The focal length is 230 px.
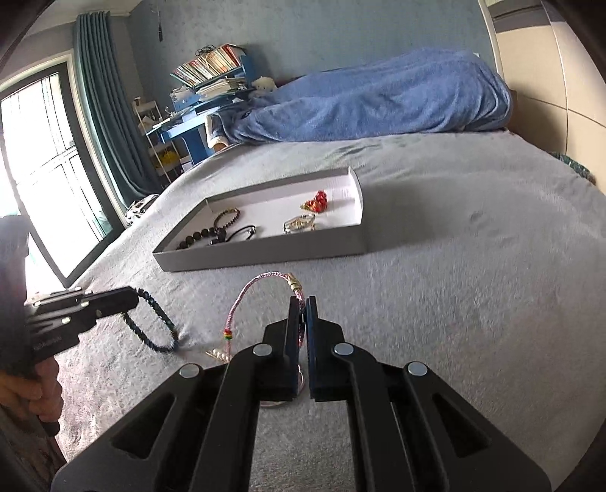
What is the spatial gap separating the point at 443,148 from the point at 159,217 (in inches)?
30.27

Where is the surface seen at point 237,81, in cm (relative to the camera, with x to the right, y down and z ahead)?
(-39.5, -104.8, 115.2)

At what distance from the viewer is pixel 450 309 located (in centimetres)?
15.8

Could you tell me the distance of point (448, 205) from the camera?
0.910 feet

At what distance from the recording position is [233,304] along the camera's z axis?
229 mm

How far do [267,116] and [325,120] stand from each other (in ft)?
0.928

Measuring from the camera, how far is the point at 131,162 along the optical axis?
1.569 meters

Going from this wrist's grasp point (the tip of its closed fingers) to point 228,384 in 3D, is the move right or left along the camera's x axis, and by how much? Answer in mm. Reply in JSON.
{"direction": "left", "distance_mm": 23}

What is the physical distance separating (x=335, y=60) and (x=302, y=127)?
0.925 m

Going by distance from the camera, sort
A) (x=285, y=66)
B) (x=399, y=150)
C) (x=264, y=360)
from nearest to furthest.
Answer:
(x=264, y=360)
(x=399, y=150)
(x=285, y=66)

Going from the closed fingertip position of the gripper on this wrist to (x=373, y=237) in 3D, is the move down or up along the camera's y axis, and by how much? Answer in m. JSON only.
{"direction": "up", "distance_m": 0.049}

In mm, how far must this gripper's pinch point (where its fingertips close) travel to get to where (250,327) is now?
92

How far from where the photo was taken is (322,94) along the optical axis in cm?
95.0

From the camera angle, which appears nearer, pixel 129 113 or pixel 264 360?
pixel 264 360

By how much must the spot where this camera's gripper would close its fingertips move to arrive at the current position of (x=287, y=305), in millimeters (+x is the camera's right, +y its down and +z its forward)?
(-13, 16, 83)

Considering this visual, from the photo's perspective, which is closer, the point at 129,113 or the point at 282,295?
the point at 282,295

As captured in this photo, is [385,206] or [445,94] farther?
[445,94]

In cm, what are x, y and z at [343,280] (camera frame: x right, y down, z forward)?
(4.2, 3.1, 22.1)

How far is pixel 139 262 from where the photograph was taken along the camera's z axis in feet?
1.218

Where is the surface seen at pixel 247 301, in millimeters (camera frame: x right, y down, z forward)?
(-53, 53, 227)

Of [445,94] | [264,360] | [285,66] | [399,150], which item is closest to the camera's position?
[264,360]

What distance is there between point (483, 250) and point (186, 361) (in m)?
0.318

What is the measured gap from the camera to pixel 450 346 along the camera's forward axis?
0.437ft

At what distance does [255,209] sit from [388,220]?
233 mm

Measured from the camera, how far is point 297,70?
1352 mm

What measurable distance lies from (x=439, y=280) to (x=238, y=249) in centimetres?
21.4

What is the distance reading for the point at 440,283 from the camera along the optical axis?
0.598 feet
